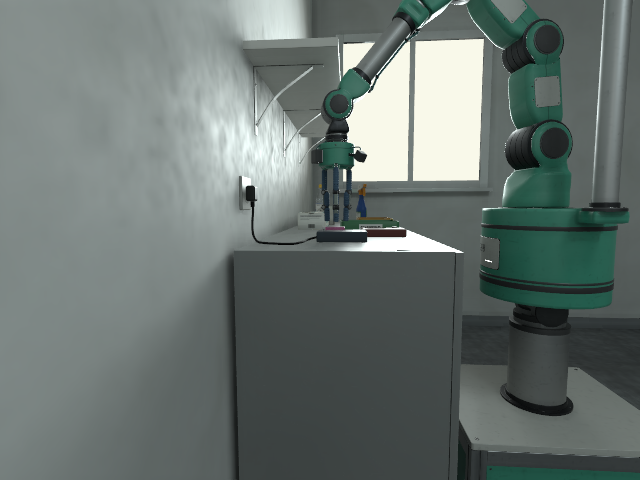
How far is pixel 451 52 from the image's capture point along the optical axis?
2.66 meters

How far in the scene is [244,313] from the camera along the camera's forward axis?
0.83 metres

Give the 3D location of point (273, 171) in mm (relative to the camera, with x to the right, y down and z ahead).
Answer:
(-167, -246, 1330)

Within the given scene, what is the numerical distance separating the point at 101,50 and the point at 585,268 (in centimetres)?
109.7

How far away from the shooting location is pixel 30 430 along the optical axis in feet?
1.02

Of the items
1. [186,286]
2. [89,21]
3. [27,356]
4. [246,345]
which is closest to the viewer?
[27,356]

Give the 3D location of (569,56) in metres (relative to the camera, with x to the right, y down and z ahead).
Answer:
(1.764, -1.298, 2.616)

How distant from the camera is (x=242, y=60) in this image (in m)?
0.94

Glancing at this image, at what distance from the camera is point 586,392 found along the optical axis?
118.5cm

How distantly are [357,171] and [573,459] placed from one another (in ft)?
7.14

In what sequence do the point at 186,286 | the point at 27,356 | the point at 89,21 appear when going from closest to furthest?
the point at 27,356, the point at 89,21, the point at 186,286

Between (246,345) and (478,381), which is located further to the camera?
(478,381)

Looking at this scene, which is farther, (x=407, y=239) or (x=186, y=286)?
(x=407, y=239)

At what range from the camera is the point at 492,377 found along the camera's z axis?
4.235 ft

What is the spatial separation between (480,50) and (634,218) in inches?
64.96

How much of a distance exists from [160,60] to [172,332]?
0.40 metres

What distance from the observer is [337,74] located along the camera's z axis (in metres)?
1.10

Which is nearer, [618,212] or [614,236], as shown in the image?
[618,212]

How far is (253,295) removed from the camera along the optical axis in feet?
2.71

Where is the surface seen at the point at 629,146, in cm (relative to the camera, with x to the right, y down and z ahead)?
(220.9, -66.7, 264.1)

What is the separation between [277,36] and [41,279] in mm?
1343

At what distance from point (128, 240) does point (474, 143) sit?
272.8 centimetres

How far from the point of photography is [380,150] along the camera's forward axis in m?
2.76
